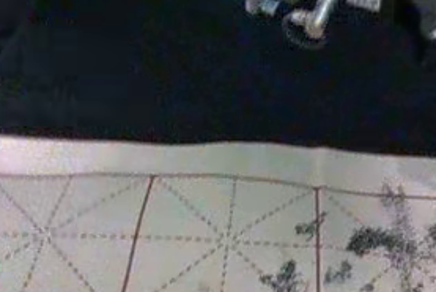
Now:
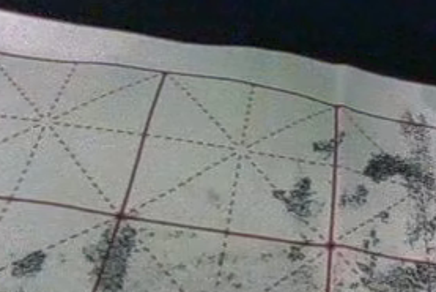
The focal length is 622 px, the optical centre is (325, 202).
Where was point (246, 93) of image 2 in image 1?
[229, 187]
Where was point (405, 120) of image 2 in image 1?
[384, 193]
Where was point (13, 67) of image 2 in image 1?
[13, 187]
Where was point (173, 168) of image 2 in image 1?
[165, 265]
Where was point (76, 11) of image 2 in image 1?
[69, 129]
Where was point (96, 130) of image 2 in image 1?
[91, 237]
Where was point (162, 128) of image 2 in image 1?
[152, 228]
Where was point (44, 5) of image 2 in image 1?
[40, 126]
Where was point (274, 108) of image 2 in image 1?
[257, 196]
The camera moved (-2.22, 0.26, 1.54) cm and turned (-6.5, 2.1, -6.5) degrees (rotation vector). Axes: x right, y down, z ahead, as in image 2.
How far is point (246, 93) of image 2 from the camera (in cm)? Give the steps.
Match in image 1: (229, 187)
Lens distortion: small
Without the rotation = (229, 187) rotated by (6.5, -2.1, 6.5) degrees = (211, 103)
Disparity in x = 211 − 246 = -35 px
Pixels from centre = 211 − 325 = -114 px
Depth = (focal length × move right − pixels from centre × move ahead) ÷ disparity = (622 × (-2.22) − (-114) × 1.54) ÷ (-35) = (-1380.84 − (-175.56)) ÷ (-35) = -1205.28 ÷ (-35) = 34.4 cm
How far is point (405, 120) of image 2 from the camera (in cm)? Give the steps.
Match in image 1: (384, 193)
Lens distortion: small
Without the rotation = (384, 193) rotated by (6.5, -2.1, 6.5) degrees = (366, 128)
Disparity in x = 366 − 405 = -39 px
Pixels from centre = 366 − 325 = 41 px
Depth = (focal length × move right − pixels from centre × move ahead) ÷ disparity = (622 × (-2.22) − 41 × 1.54) ÷ (-39) = (-1380.84 − 63.14) ÷ (-39) = -1443.98 ÷ (-39) = 37.0 cm
